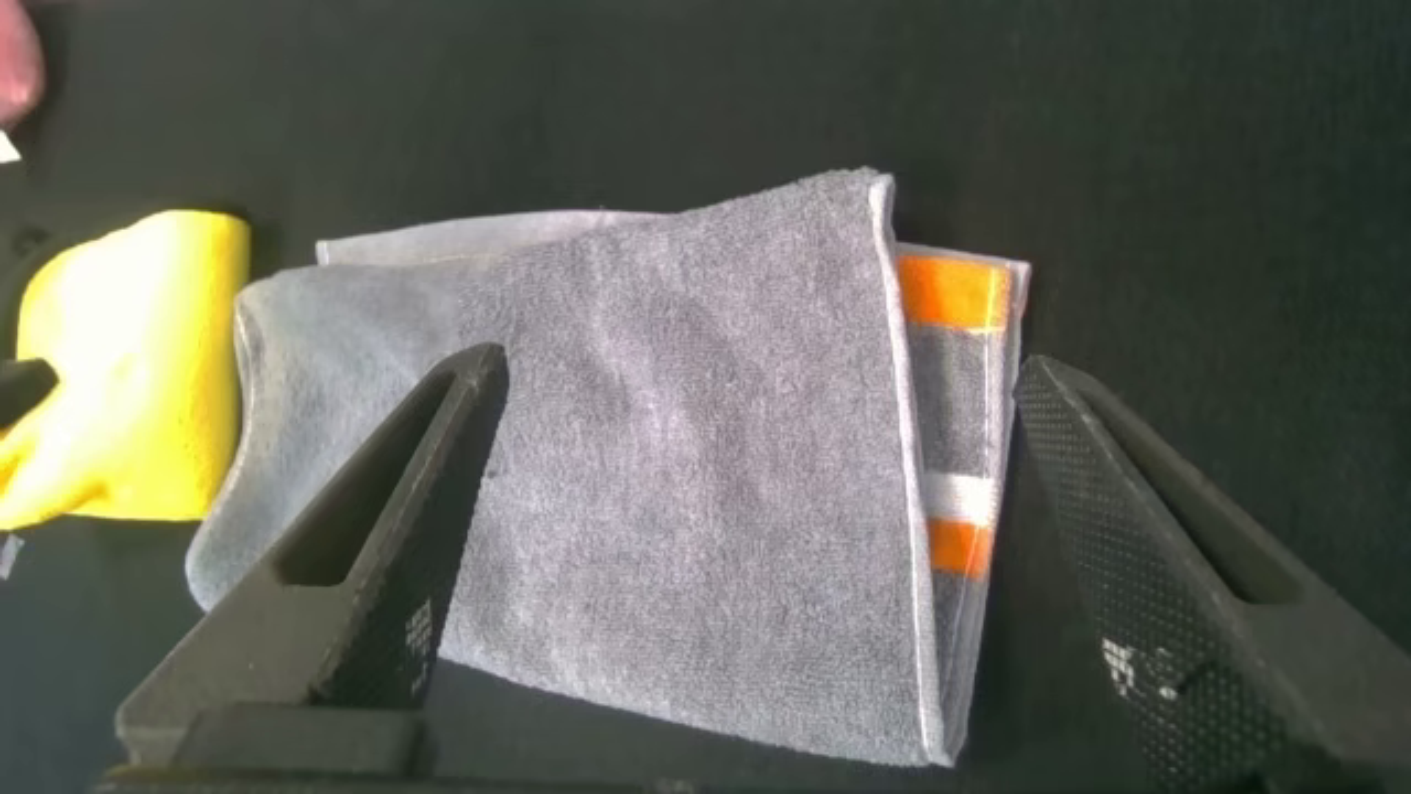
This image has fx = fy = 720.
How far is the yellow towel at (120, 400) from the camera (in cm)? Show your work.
Actual size ≈ 14.5 cm
Edges: (113, 516), (133, 225)
Apparent size = √((133 − 113)² + (516 − 225)²) = 292 px
Distance = focal length × actual size / apparent size = 720 × 14.5 / 292 = 35.8 cm
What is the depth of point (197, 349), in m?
0.339
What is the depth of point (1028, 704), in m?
0.211
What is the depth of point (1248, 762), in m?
0.073
